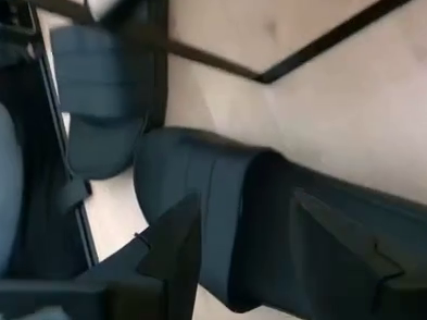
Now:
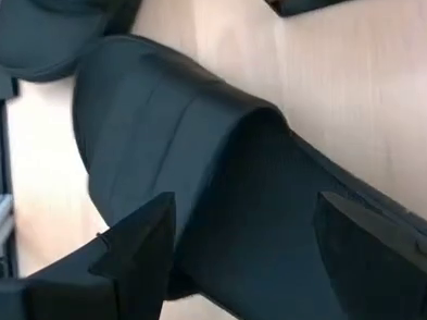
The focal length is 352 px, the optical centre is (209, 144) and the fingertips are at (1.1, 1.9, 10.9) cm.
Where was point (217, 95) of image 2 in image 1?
[231, 152]
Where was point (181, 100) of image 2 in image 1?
[209, 163]
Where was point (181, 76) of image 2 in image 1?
[204, 146]
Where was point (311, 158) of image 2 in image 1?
[314, 177]
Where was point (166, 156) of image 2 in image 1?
[210, 202]
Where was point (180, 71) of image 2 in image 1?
[203, 143]
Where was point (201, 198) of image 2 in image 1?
[240, 224]
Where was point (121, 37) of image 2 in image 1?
[158, 130]
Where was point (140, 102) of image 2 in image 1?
[184, 171]
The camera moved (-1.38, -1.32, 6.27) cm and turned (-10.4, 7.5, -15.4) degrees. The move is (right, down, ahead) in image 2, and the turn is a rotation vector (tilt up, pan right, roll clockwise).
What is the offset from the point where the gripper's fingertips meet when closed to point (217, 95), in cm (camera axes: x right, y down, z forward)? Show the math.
In image 1: (231, 152)
Lens distortion: small
With the camera's turn undone = (231, 152) rotated by (10.4, -7.5, 15.4) degrees = (191, 88)
Parallax in x = 191 − 217 = -26 px
Pixels from centre = 191 − 209 = -18 px
Depth = (focal length × move right − pixels from centre × move ahead) / parallax = (352 × (-1.38) − (-18) × 6.27) / (-26) = (-485.76 − (-112.86)) / (-26) = -372.9 / (-26) = 14.3 cm
Right of the camera = (x − centre x) × depth / focal length = (217 − 209) × 14.3 / 352 = 0.3 cm
Down from the camera = (y − centre y) × depth / focal length = (95 − 144) × 14.3 / 352 = -2.0 cm
From the fingertips = (right, down, depth) − fingertips = (0.3, -2.0, 14.3) − (1.1, 1.9, 10.9) = (-0.8, -3.9, 3.4) cm
Between the fingers? no
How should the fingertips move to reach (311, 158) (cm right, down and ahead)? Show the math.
In image 1: (314, 177)
Lens distortion: small
With the camera's turn undone = (314, 177) rotated by (10.4, -7.5, 15.4) degrees = (262, 133)
Parallax in x = 262 − 311 = -49 px
Pixels from centre = 262 − 209 = 53 px
Depth = (focal length × move right − pixels from centre × move ahead) / parallax = (352 × (-1.38) − 53 × 6.27) / (-49) = (-485.76 − 332.31) / (-49) = -818.07 / (-49) = 16.7 cm
Right of the camera = (x − centre x) × depth / focal length = (311 − 209) × 16.7 / 352 = 4.8 cm
Down from the camera = (y − centre y) × depth / focal length = (158 − 144) × 16.7 / 352 = 0.7 cm
From the fingertips = (right, down, depth) − fingertips = (4.8, 0.7, 16.7) − (1.1, 1.9, 10.9) = (3.7, -1.2, 5.8) cm
Between the fingers? no
